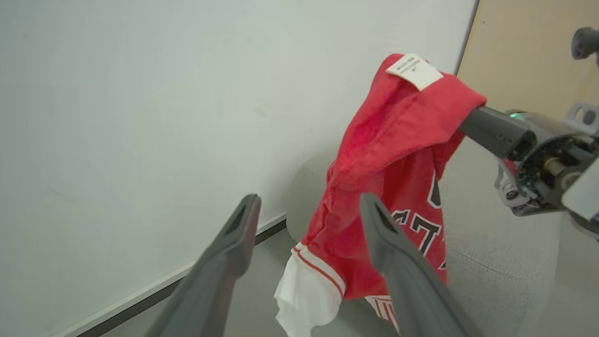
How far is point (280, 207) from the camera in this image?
31.97 inches

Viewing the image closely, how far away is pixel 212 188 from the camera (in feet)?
1.974

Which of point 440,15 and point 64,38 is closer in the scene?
point 64,38

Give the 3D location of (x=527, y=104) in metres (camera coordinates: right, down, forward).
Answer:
(1.095, -0.306, 1.133)

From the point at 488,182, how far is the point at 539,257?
17.5cm

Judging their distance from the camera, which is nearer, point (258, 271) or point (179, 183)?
point (179, 183)

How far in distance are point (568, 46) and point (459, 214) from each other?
3.923 feet

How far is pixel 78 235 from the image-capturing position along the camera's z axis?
0.437 m

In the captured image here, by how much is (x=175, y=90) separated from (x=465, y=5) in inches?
53.53

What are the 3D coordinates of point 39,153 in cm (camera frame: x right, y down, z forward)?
(-39.6, -2.3, 35.8)

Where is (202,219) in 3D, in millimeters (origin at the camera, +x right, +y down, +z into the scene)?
(-242, 128, 615)

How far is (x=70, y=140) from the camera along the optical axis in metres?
0.380

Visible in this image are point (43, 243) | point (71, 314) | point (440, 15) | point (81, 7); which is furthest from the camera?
point (440, 15)

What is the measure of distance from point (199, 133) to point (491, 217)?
59.0 centimetres

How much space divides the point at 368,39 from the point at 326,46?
200 mm

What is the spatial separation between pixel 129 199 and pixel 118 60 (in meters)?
0.254

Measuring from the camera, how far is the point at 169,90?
45.3cm

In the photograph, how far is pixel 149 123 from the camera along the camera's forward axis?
1.480ft

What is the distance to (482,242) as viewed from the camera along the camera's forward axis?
1.325 ft

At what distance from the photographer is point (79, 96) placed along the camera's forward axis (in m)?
0.367

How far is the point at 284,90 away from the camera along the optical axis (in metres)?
0.637

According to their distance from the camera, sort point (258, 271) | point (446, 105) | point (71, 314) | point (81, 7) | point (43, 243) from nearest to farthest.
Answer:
point (446, 105) < point (81, 7) < point (43, 243) < point (71, 314) < point (258, 271)

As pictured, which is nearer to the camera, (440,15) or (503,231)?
(503,231)
